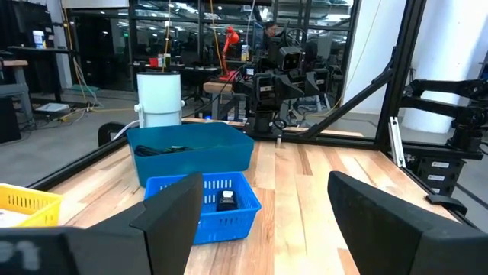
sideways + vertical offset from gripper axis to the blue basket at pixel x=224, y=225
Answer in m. 0.039 m to the left, 0.162 m down.
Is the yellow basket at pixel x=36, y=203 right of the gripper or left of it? Left.
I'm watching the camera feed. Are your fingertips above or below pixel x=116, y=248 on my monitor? Above.
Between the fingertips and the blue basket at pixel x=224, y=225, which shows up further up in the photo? The fingertips.
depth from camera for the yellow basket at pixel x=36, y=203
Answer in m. 0.332 m.
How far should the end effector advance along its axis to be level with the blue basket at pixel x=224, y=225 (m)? 0.171 m.
